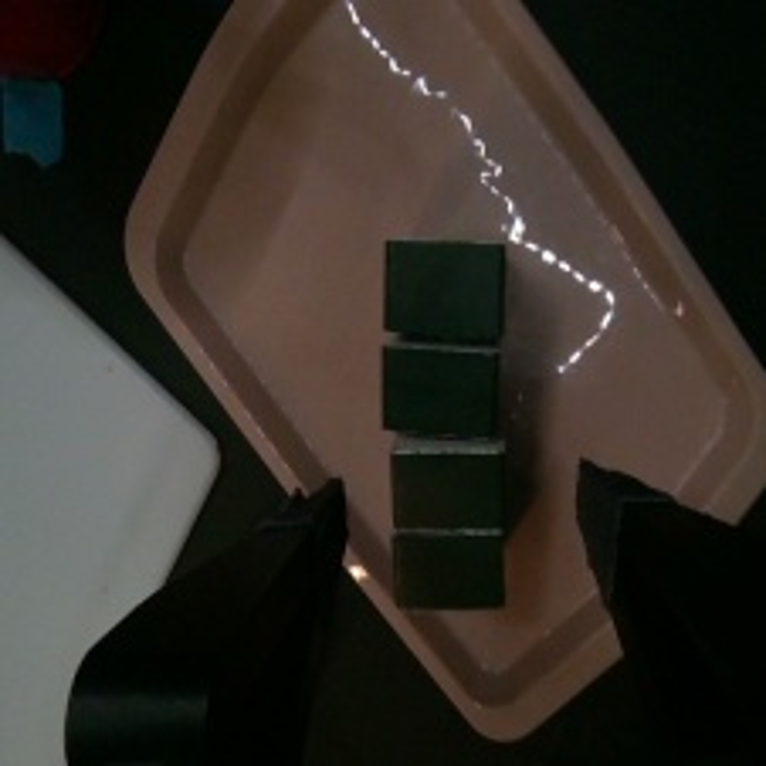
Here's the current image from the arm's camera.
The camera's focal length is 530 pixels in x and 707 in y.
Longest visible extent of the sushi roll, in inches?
Approximately 1.3 inches.

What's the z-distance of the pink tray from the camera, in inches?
Maybe 7.6 inches.

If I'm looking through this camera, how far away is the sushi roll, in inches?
Depth: 6.4 inches.

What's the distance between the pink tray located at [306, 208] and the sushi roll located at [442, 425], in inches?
roughly 3.3 inches

